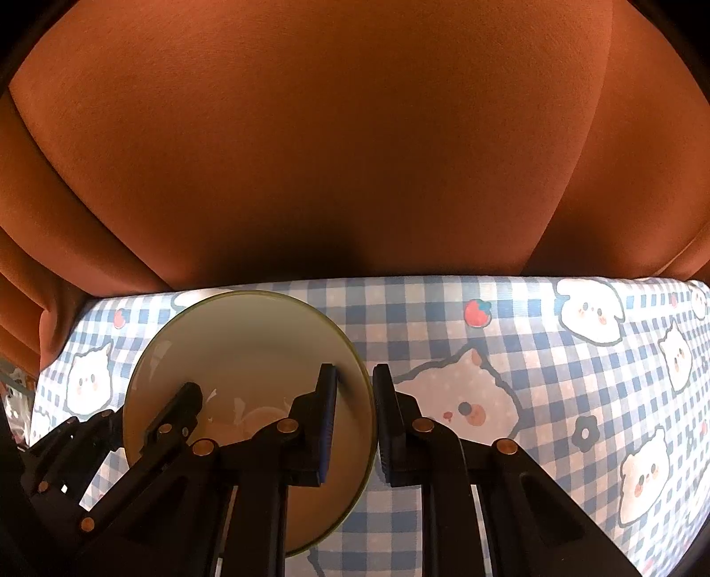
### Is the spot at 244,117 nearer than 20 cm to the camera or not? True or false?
true

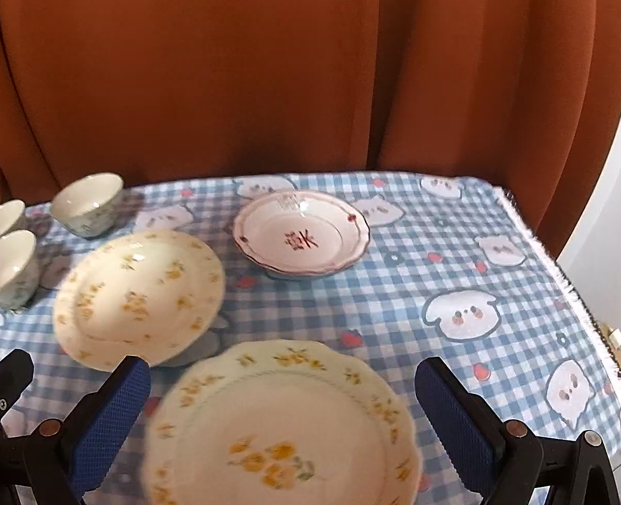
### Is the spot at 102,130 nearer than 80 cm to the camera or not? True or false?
true

